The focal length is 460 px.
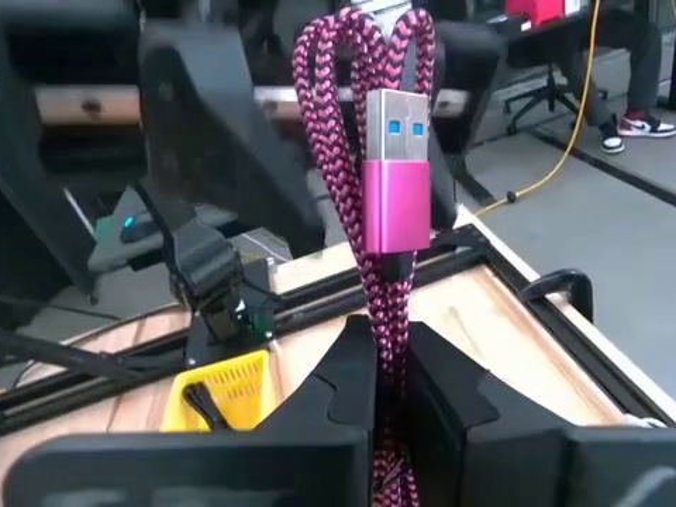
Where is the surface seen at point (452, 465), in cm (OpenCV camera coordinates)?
(1.6, 2.9, 6.2)

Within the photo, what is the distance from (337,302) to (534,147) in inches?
102.88

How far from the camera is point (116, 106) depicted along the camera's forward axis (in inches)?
5.93

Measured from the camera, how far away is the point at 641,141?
2.526 meters

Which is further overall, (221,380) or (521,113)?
(521,113)

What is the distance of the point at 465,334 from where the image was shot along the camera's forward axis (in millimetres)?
538

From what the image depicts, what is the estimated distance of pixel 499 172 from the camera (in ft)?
8.753

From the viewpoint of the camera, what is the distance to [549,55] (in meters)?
2.428

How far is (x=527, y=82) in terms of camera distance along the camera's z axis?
10.858ft

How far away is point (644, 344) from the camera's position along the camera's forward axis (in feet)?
4.723

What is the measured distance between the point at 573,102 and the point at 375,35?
11.046ft

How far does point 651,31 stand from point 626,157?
71.8cm

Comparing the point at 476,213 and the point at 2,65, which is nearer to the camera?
the point at 2,65

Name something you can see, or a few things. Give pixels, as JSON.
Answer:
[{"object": "pink braided USB cable", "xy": [382, 185]}]

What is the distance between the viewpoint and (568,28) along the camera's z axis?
2.302 m

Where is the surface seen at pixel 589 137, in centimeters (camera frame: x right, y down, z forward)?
(153.2, -70.7, 273.7)

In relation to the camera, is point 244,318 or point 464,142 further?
point 244,318

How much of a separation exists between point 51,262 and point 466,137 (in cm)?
311.9
